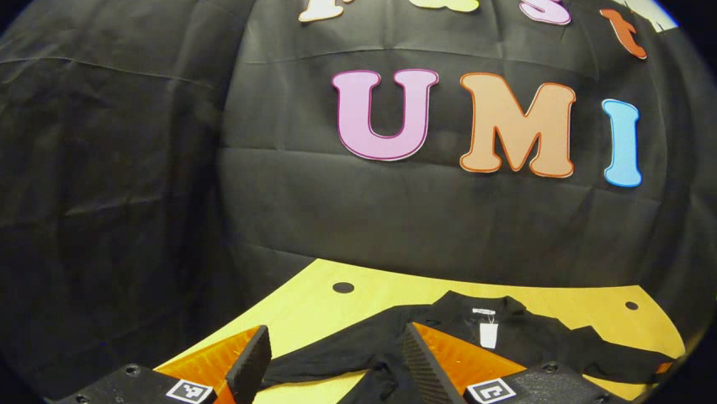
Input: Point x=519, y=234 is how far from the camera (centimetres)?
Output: Point x=519, y=234 has a depth from the camera of 61.9 cm.
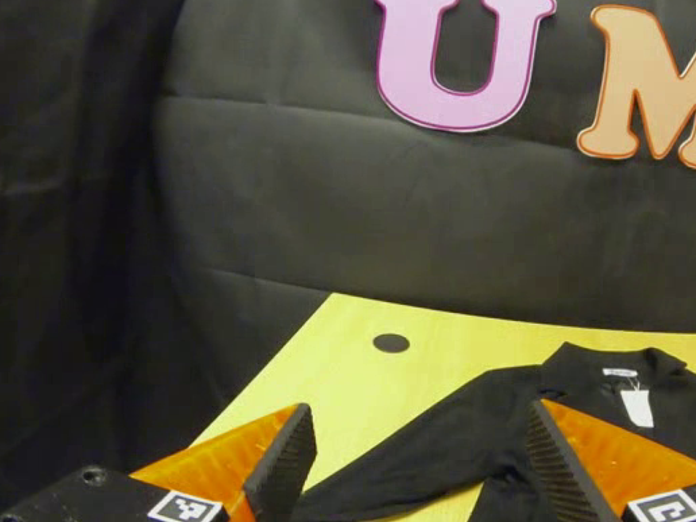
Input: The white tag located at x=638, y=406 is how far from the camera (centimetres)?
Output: The white tag located at x=638, y=406 has a depth from the camera of 40.9 cm.
